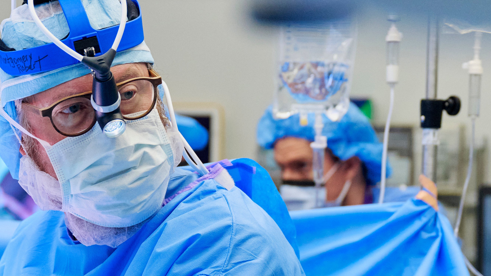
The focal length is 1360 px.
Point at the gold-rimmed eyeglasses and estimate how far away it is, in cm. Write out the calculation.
Pixel: (85, 113)
Opposite edges: (42, 116), (162, 82)
Span in the image = sqrt((162 - 42)^2 + (116 - 82)^2) = 125 px
Actual span: about 15.1 cm
Distance = focal length * actual span / span in the image = 1360 * 15.1 / 125 = 164.3 cm
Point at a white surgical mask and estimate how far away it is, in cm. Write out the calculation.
Pixel: (113, 171)
Opposite edges: (57, 177), (173, 164)
Span in the image = sqrt((173 - 57)^2 + (177 - 164)^2) = 117 px
Actual span: about 14.0 cm
Distance = focal length * actual span / span in the image = 1360 * 14.0 / 117 = 162.7 cm
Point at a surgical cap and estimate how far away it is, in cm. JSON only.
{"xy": [43, 82], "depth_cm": 163.3}
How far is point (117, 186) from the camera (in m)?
1.627
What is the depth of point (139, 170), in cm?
163.1
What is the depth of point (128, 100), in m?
1.663
